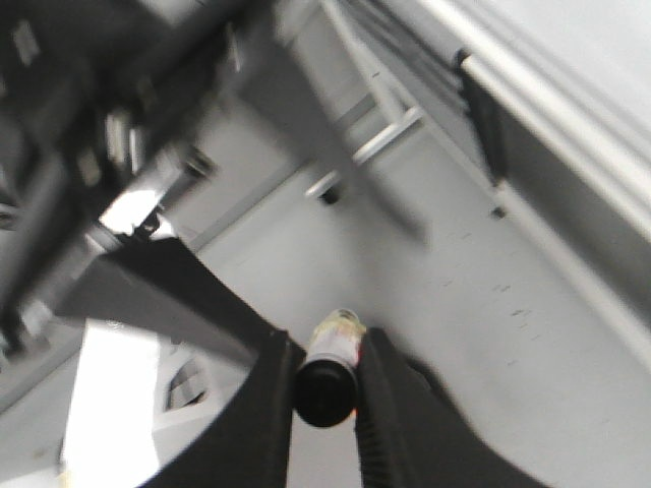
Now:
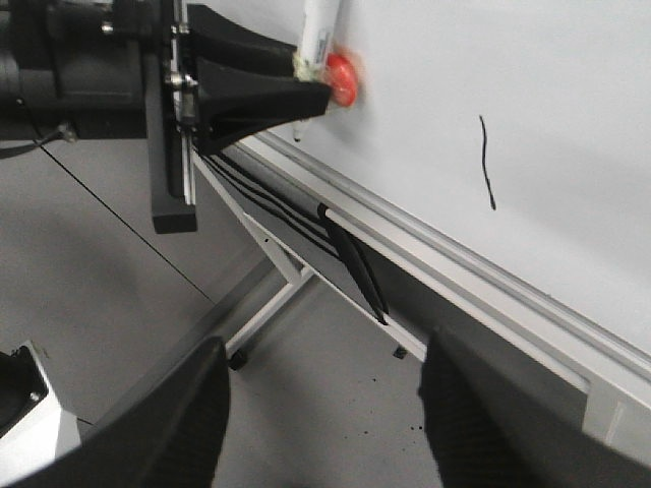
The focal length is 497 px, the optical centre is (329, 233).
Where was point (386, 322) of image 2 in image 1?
[500, 186]
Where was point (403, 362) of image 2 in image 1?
[499, 223]
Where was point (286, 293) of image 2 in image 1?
[387, 134]
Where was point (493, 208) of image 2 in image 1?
out of view
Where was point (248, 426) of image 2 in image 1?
[335, 257]
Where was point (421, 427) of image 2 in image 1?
[507, 288]
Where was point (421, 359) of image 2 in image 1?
[532, 232]
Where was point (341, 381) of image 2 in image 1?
[431, 231]
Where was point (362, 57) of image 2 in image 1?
out of view
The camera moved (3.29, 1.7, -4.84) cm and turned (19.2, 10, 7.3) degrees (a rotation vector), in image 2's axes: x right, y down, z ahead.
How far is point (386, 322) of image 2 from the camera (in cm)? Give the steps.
In image 1: (500, 186)
Lens distortion: small
With the camera's turn undone = (500, 186) rotated by (-19.2, -10, -7.3) degrees = (413, 338)
Disparity in x = 413 - 386 = 27 px
Pixels from centre = 413 - 329 = 84 px
Depth = (focal length * move right - pixels from centre * move ahead) / disparity = (497 * 3.29 - 84 * (-4.84)) / 27 = (1635.13 - (-406.56)) / 27 = 2041.69 / 27 = 75.6 cm
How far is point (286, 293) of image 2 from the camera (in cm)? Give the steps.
In image 1: (387, 134)
Lens distortion: small
With the camera's turn undone = (387, 134) rotated by (-19.2, -10, -7.3) degrees = (297, 301)
Disparity in x = 297 - 286 = 11 px
Pixels from centre = 297 - 329 = -32 px
Depth = (focal length * move right - pixels from centre * move ahead) / disparity = (497 * 3.29 - (-32) * (-4.84)) / 11 = (1635.13 - 154.88) / 11 = 1480.25 / 11 = 134.6 cm
